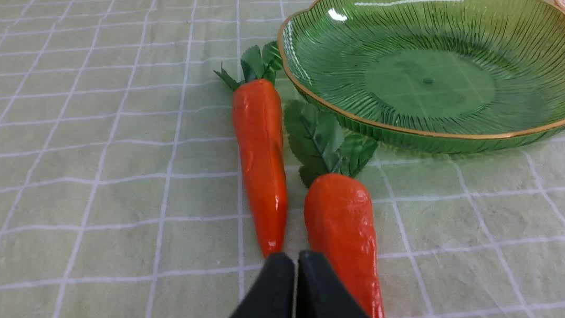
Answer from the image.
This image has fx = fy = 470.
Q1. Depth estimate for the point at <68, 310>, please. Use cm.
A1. 24.2 cm

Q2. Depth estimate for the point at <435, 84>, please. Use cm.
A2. 38.6 cm

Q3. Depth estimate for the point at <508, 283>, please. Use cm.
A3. 24.7 cm

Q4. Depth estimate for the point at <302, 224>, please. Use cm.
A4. 28.2 cm

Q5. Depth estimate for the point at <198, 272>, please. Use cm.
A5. 25.8 cm

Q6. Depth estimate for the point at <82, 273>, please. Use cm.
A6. 25.9 cm

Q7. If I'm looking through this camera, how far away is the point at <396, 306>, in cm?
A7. 23.9 cm

